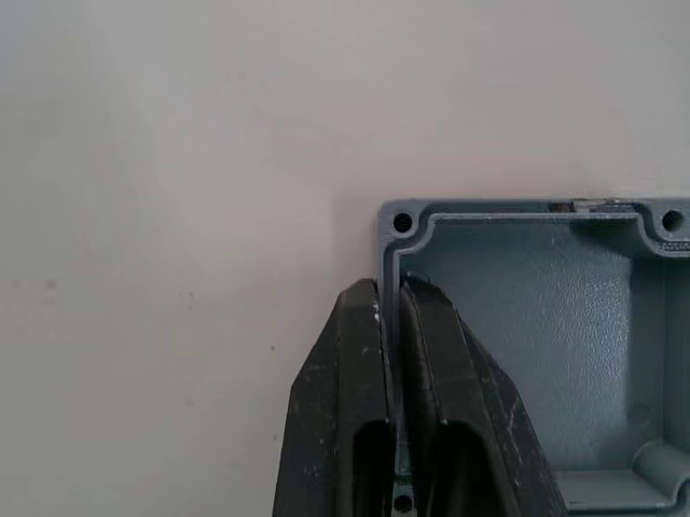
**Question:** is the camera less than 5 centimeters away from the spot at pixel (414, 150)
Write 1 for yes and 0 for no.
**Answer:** 0

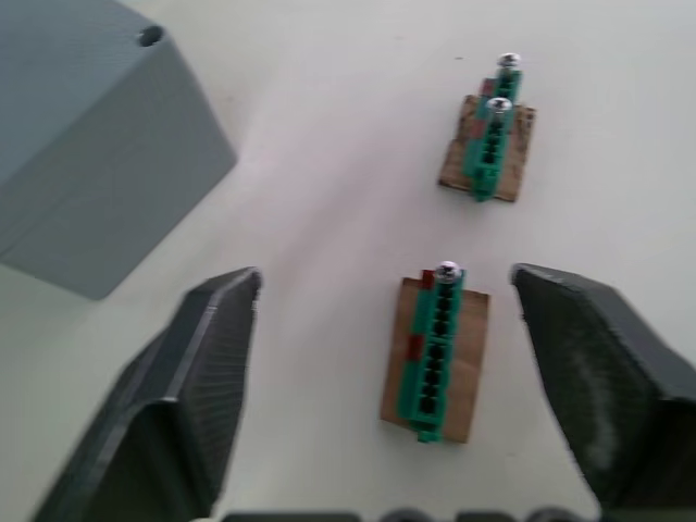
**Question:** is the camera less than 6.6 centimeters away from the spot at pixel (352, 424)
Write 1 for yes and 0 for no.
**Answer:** 0

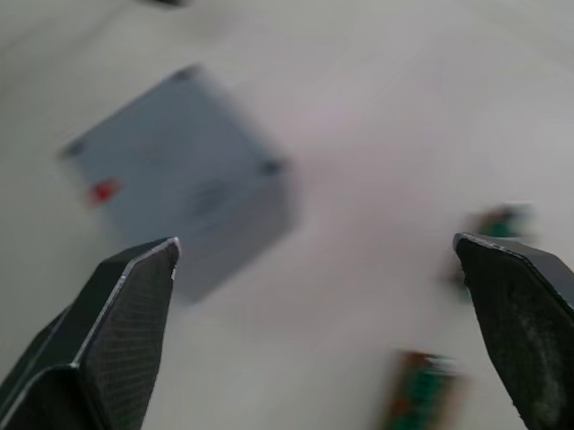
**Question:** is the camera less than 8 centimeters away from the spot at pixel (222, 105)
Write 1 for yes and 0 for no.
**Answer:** 0

